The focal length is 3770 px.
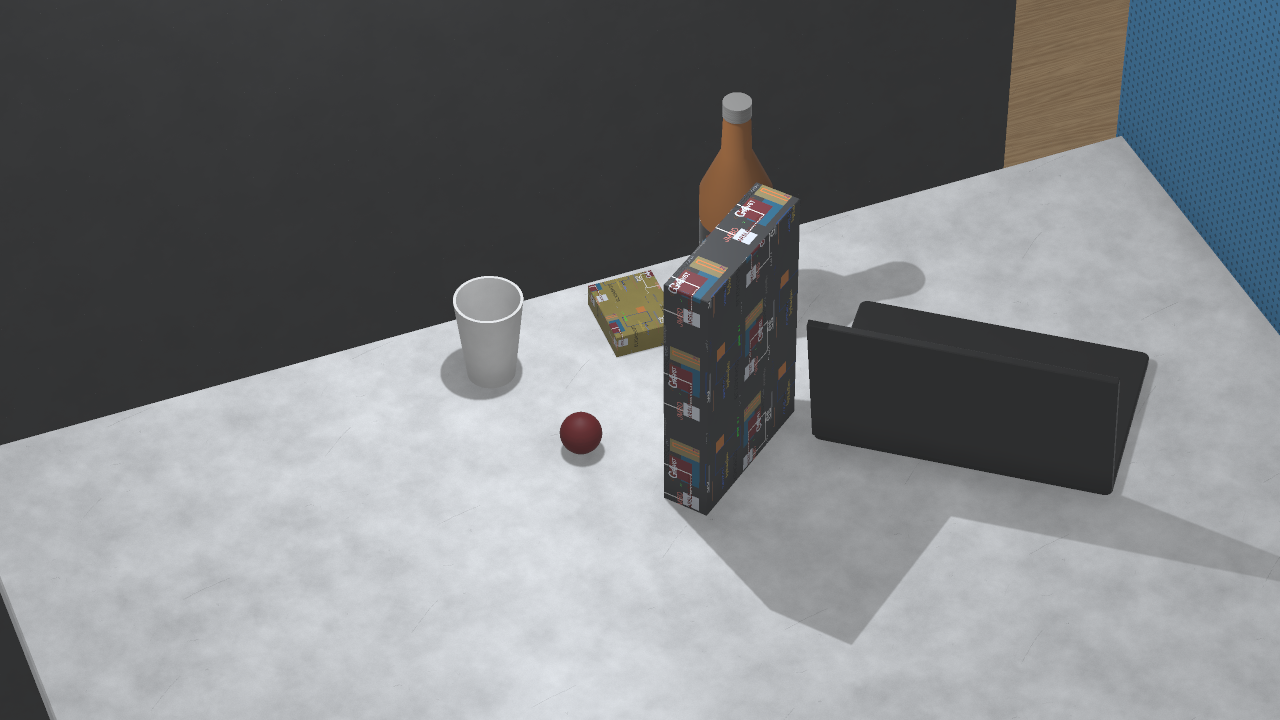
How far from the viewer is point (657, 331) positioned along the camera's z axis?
3.972 meters

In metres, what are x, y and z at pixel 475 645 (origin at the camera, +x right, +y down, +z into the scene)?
(-0.160, 0.278, 3.675)

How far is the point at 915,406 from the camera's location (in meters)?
3.783

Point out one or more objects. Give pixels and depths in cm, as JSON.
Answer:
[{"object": "ball", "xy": [580, 433], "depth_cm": 383.9}, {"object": "cup", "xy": [489, 328], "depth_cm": 387.2}]

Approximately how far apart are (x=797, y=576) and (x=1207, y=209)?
683 mm

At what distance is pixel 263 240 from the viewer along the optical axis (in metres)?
4.253

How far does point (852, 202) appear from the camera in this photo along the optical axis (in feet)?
15.027

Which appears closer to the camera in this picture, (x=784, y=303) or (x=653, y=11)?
(x=784, y=303)

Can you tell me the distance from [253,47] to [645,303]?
20.12 inches

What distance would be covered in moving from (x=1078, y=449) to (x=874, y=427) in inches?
8.35

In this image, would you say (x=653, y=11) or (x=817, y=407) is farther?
(x=653, y=11)

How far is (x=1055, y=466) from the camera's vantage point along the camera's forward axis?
3801 millimetres

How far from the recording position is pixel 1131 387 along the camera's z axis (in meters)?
3.920

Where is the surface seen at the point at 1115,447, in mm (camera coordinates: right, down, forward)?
(473, 87, 3757)

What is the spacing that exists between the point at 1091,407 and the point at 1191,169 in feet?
1.609

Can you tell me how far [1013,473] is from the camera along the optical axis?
383.2 cm

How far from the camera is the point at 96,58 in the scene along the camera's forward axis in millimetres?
3998
